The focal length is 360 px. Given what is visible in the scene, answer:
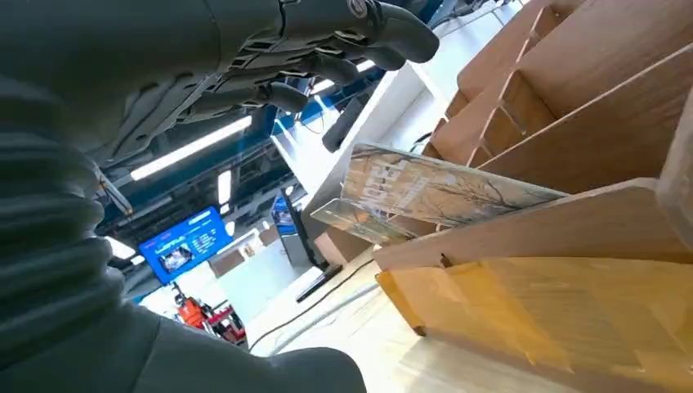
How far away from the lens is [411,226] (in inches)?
7.16

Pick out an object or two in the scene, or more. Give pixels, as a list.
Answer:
- card (432, 192)
- box (573, 237)

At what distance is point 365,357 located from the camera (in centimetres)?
29.3

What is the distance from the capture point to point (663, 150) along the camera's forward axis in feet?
0.308
